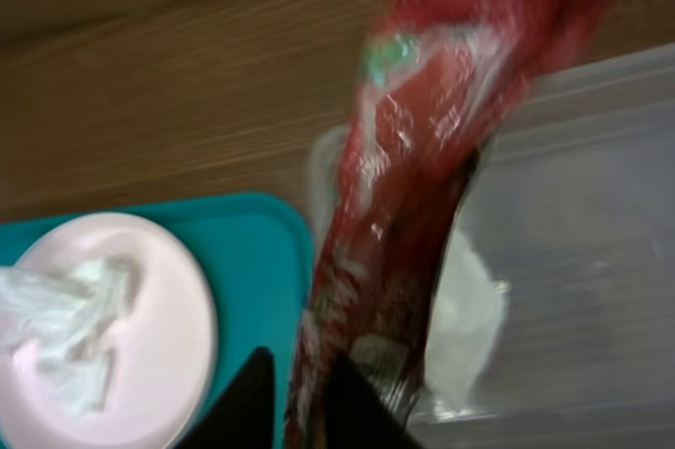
Query: how far ahead along the gripper direction is the teal tray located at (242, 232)
Use cm. No need to be exact. Answer in JSON.
Result: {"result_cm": 21}
Query: How far am I from the white plate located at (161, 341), measured at the fingertips? Use cm. No need to be exact. Answer in JSON.
Result: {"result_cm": 24}
Query: Side of the teal tray with respect to the end effector: left or right? Answer in JSON.
Result: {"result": "left"}
